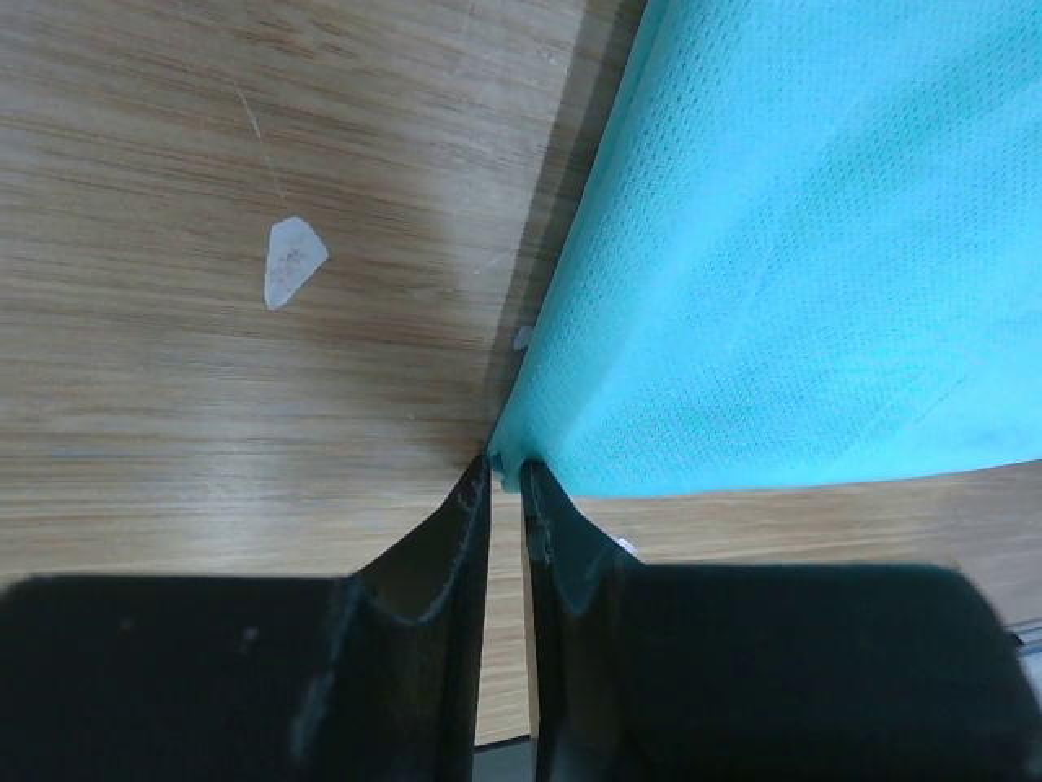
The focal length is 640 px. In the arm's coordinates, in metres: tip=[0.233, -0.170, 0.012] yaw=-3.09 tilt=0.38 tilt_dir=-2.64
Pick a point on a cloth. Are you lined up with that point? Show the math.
Cloth: at (793, 300)
Going straight down, the gripper lands at: (508, 472)
Gap right in the image ≈ 0.063 m
Gap up in the image ≈ 0.038 m
Image right, in the arm's axes = (cos(yaw), sin(yaw)) = (cos(-3.09), sin(-3.09)) = (-0.999, -0.052)
Image up, in the arm's axes = (-sin(yaw), cos(yaw)) = (0.052, -0.999)
Move = gap right × image right + gap up × image up = 0.063 × (-0.999, -0.052) + 0.038 × (0.052, -0.999) = (-0.061, -0.041) m
Goal = tip + move = (0.233, -0.170) + (-0.061, -0.041) = (0.172, -0.211) m
Distance to move = √((-0.061)² + (-0.041)²) = 0.073 m
Lined up (within 0.02 m)? 0.073 ≥ 0.02, so no
